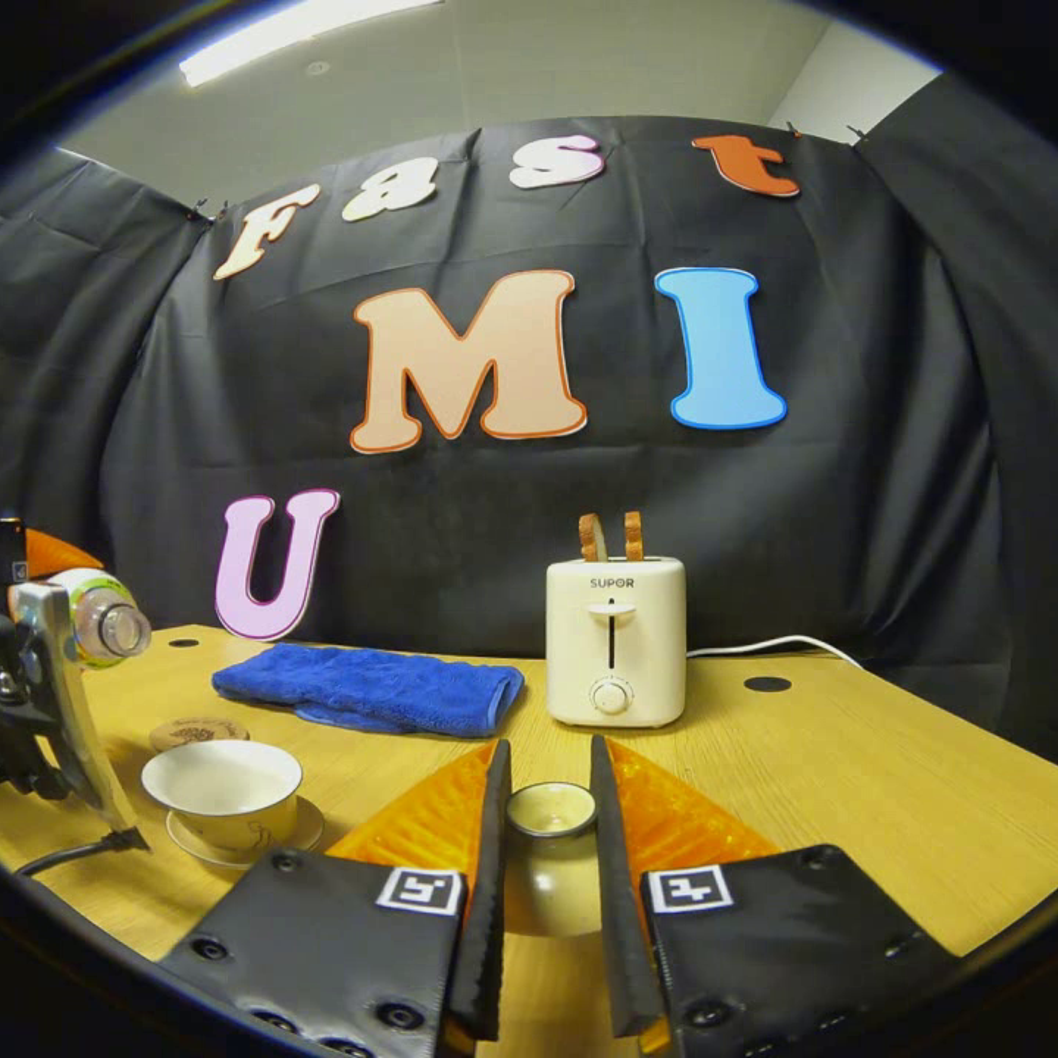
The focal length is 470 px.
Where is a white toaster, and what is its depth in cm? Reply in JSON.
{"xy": [610, 600], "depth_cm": 39.3}
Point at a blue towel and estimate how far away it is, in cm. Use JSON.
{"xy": [350, 688], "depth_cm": 42.4}
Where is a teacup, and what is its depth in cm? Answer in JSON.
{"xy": [225, 781], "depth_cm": 17.0}
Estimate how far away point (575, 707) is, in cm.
40.8
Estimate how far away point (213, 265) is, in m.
0.740
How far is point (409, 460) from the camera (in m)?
0.715
